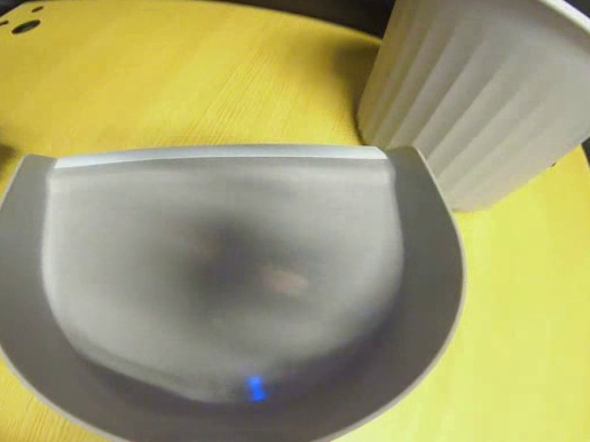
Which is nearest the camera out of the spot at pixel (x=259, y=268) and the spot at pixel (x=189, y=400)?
That would be the spot at pixel (x=189, y=400).
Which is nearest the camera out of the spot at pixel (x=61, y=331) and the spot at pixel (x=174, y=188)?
That would be the spot at pixel (x=61, y=331).
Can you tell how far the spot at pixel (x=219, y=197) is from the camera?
Around 169 mm.
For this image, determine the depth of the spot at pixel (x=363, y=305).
159 mm from the camera.
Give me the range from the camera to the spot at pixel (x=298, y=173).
That's 181 mm.
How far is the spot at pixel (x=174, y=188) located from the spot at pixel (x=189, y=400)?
About 109 mm.
